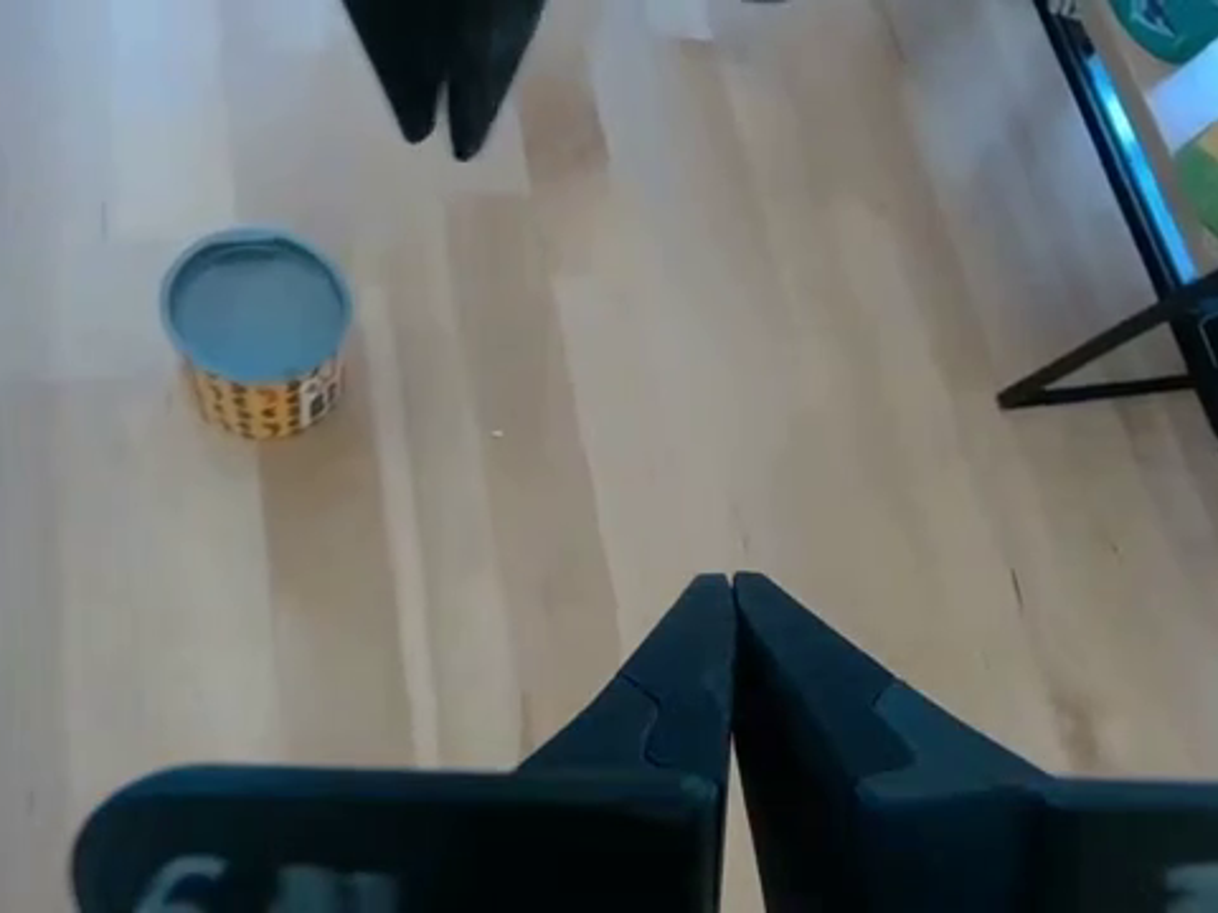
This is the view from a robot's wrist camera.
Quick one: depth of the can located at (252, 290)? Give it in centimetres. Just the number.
31.0
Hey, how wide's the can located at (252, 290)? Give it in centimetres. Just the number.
6.4
